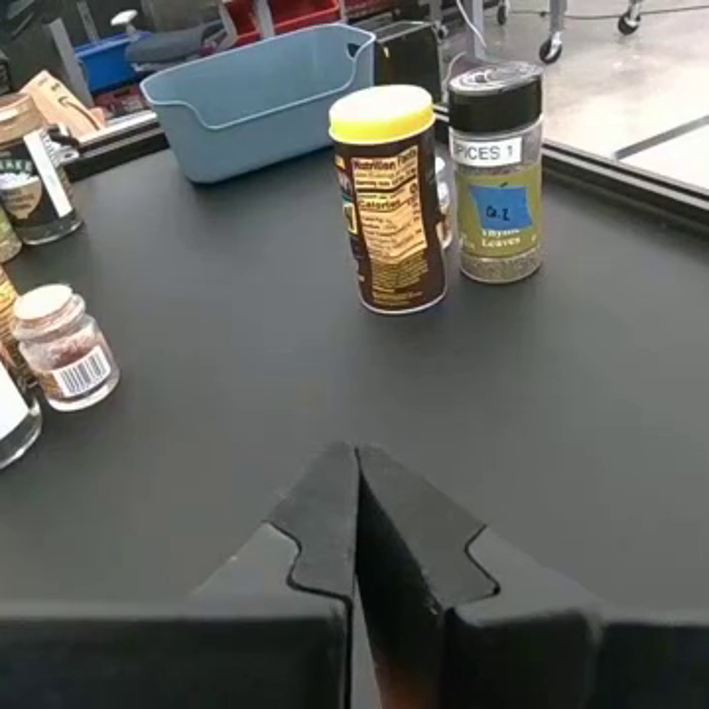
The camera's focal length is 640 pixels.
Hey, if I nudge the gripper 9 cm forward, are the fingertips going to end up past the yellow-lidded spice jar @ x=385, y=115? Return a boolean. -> False
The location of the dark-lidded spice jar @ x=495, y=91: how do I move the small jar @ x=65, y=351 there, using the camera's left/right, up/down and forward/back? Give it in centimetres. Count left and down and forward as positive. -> -20.5, -11.7, -3.4
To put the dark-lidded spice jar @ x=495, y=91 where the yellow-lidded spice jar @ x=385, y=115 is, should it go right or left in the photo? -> left
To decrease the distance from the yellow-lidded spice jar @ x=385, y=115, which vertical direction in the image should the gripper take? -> up
